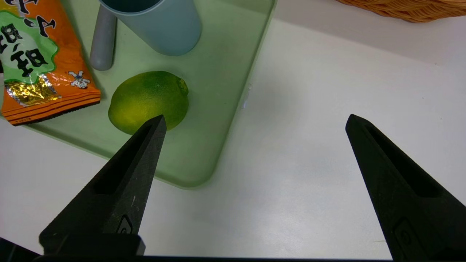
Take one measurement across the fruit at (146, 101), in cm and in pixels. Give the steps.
Actual size ~ 7.9 cm
Opposite edges: (109, 106), (188, 97)
Size in the image = sqrt((188 - 109)**2 + (106 - 97)**2) = 80 px
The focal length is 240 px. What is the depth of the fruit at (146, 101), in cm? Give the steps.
Distance = focal length * actual size / size in the image = 240 * 7.9 / 80 = 23.7 cm
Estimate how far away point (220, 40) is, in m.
0.287
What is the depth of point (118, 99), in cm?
23.2
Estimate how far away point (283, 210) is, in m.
0.270
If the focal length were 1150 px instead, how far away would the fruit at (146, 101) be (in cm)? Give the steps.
Distance = focal length * actual size / size in the image = 1150 * 7.9 / 80 = 113.6 cm
